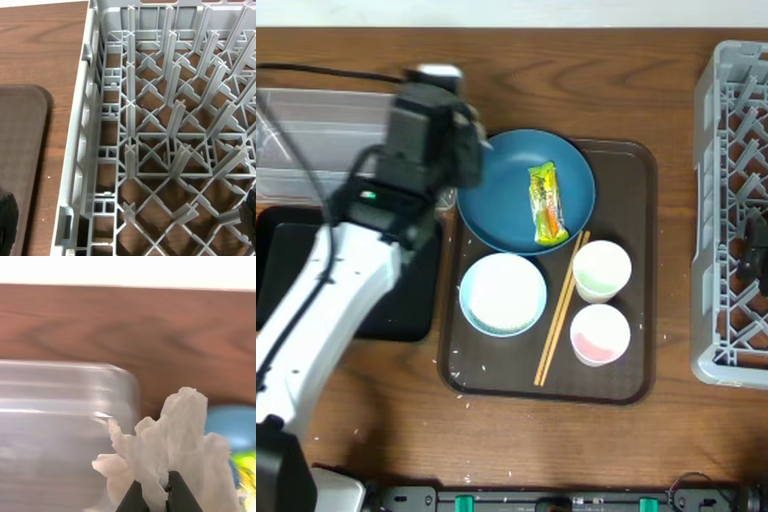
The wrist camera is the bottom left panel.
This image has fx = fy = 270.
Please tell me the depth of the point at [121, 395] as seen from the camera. 330 mm
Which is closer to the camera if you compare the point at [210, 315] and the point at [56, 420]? The point at [56, 420]
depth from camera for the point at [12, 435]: 307 mm
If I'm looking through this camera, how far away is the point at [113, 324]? 381 mm
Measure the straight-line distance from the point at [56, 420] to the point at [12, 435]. 49 mm
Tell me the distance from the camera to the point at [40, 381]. 339 mm
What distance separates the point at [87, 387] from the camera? 336 mm
